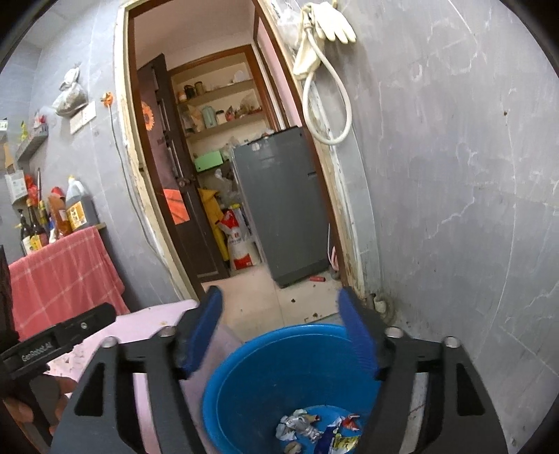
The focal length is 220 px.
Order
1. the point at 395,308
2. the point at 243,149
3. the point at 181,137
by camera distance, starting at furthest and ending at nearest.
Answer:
the point at 181,137, the point at 243,149, the point at 395,308

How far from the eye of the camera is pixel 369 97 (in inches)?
20.56

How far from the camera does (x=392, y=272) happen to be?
0.76 metres

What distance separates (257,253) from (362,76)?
4.871ft

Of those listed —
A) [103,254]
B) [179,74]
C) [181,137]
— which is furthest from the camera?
[179,74]

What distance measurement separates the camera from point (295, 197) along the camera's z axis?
1140mm

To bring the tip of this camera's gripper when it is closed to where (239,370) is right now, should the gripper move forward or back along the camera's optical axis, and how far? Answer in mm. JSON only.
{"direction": "forward", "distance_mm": 172}

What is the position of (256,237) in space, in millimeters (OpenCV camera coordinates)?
(-120, 26, 1263)

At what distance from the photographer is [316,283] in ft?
3.94

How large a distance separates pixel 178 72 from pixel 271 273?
209.0 centimetres

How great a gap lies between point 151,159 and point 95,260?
0.47 meters

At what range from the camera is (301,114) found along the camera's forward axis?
780mm

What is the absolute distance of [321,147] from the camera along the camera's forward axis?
74.5 cm

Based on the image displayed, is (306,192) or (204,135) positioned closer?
(306,192)

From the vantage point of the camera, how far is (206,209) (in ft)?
5.25

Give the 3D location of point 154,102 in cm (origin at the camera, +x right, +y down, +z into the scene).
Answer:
(-96.6, -102.7, 125.1)

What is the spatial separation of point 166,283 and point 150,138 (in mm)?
1069

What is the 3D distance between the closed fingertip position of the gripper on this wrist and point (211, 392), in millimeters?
245

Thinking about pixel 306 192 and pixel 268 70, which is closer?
pixel 306 192

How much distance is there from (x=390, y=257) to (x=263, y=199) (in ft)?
2.24

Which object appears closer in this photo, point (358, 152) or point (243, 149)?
point (358, 152)

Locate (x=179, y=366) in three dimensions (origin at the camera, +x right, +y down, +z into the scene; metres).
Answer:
(-0.037, 0.050, 0.063)

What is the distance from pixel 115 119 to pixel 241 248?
1297mm

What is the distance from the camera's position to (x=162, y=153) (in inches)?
52.53

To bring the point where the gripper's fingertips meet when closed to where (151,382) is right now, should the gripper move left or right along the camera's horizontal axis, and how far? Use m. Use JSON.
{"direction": "left", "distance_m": 0.044}

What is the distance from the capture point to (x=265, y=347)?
0.34 metres

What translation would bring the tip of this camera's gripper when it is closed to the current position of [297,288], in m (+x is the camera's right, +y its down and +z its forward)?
(0.118, 0.286, 1.092)
